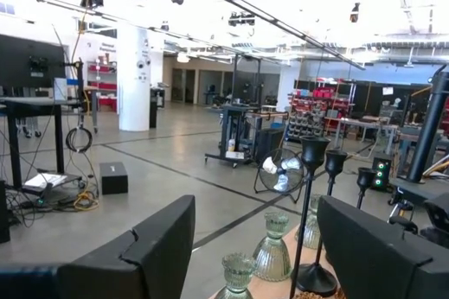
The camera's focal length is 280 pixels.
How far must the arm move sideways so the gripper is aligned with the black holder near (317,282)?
That's 4.5 inches to the right.

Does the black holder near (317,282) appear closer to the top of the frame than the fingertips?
No.

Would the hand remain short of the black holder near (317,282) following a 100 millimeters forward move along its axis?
yes

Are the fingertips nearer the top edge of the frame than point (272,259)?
Yes.

